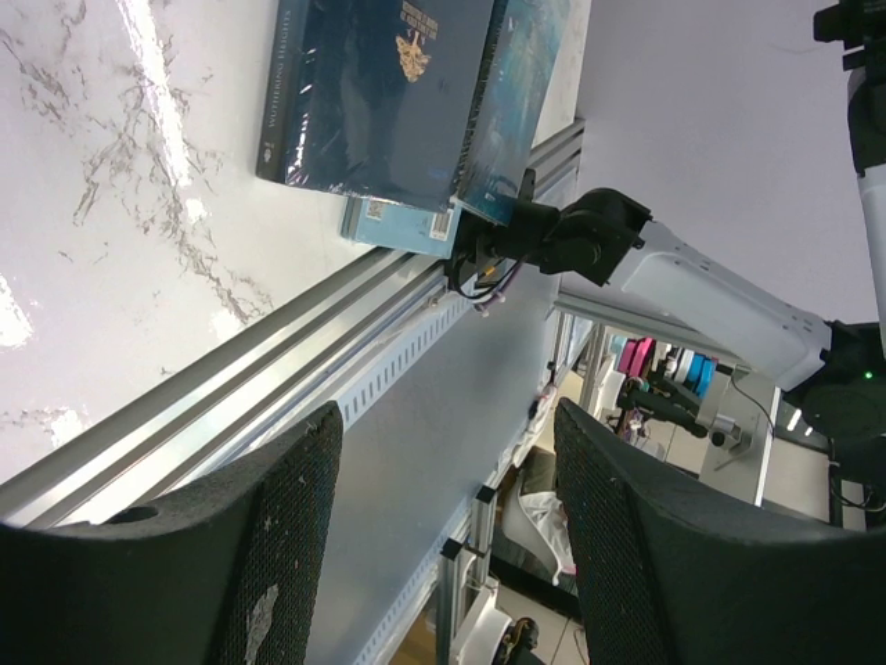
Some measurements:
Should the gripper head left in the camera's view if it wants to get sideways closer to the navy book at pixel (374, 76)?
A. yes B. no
A
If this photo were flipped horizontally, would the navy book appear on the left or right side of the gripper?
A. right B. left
A
